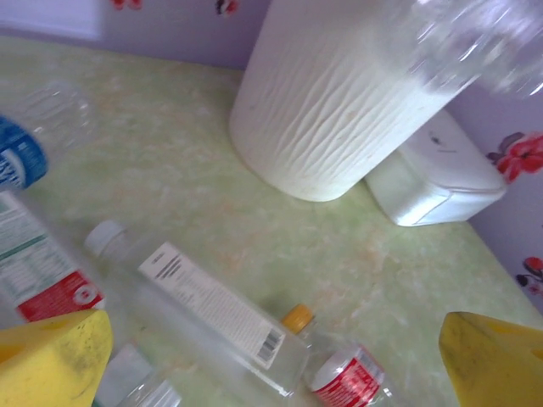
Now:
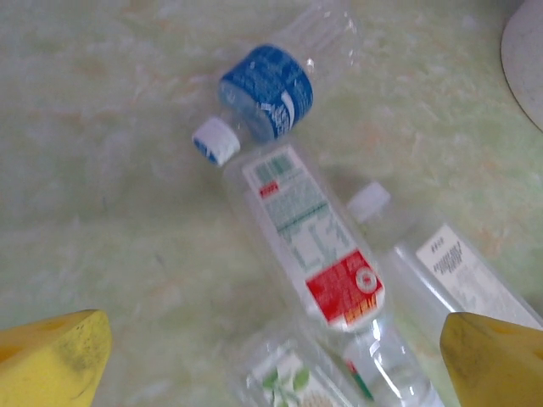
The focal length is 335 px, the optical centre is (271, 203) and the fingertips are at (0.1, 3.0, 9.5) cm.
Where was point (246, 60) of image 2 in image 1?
out of view
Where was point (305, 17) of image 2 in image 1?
[32, 95]
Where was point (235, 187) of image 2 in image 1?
out of view
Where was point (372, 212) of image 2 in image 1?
[105, 244]
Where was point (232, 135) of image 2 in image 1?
out of view
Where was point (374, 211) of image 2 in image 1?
[107, 242]
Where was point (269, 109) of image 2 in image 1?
out of view
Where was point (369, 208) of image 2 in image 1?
[103, 240]
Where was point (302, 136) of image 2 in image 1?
[49, 195]
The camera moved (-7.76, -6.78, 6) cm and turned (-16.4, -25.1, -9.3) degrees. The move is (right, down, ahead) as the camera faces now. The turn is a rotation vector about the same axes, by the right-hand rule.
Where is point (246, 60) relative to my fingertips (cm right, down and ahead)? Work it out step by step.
In image 1: out of view, so can't triangulate
Estimated depth ~ 24.0 cm
Right of the camera = (x - centre x) * depth / focal length = (246 - 271) * 24.0 / 335 = -1.8 cm
Down from the camera = (y - centre y) * depth / focal length = (60 - 203) * 24.0 / 335 = -10.2 cm
From the fingertips = (right, down, depth) - fingertips = (-1.8, -10.2, 24.0) - (0.1, 3.0, 9.5) = (-1.9, -13.2, 14.5) cm
If I closed now, would that point be between the fingertips? no
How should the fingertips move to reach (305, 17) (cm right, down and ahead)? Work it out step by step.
In image 1: (32, 95)
Lens distortion: small
With the camera's turn undone = (32, 95) rotated by (16.4, 25.1, 9.3) degrees = (217, -20)
Parallax in x = 217 - 305 = -88 px
Pixels from centre = 217 - 271 = -54 px
Depth = (focal length * move right - pixels from centre * move ahead) / parallax = (335 * (-7.76) - (-54) * 6) / (-88) = (-2599.6 - (-324)) / (-88) = -2275.6 / (-88) = 25.9 cm
Right of the camera = (x - centre x) * depth / focal length = (305 - 271) * 25.9 / 335 = 2.6 cm
Down from the camera = (y - centre y) * depth / focal length = (17 - 203) * 25.9 / 335 = -14.4 cm
From the fingertips = (right, down, depth) - fingertips = (2.6, -14.4, 25.9) - (0.1, 3.0, 9.5) = (2.5, -17.4, 16.4) cm
If I closed now, would that point be between the fingertips? no
